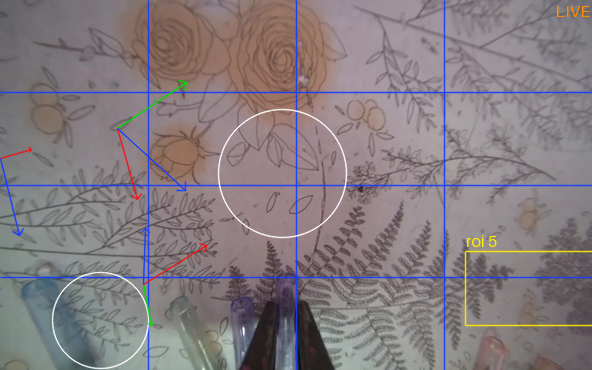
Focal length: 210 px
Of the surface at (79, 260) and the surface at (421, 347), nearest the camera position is the surface at (79, 260).
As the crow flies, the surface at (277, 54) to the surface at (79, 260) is 111 millimetres.
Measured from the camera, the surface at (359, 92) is 90 millimetres away.
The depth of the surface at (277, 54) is 83 millimetres.
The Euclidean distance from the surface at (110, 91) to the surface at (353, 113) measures 96 millimetres.
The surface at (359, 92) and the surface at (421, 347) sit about 130 millimetres from each other.
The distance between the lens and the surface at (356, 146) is 93 millimetres.
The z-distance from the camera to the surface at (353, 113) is 91 millimetres.
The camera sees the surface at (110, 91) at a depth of 77 millimetres.
